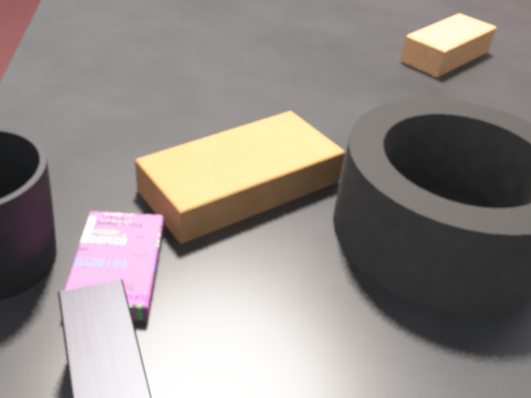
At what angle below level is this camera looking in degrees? 39
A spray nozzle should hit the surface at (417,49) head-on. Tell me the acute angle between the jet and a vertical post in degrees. 90
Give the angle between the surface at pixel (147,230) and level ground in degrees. 0
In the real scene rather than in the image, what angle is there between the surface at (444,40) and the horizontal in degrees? 0
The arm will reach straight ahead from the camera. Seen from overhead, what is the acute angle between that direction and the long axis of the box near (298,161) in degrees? 51
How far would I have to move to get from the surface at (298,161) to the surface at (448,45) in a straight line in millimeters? 199
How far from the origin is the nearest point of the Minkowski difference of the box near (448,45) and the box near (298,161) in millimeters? 151
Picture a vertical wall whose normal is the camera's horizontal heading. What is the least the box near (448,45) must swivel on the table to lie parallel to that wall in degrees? 44
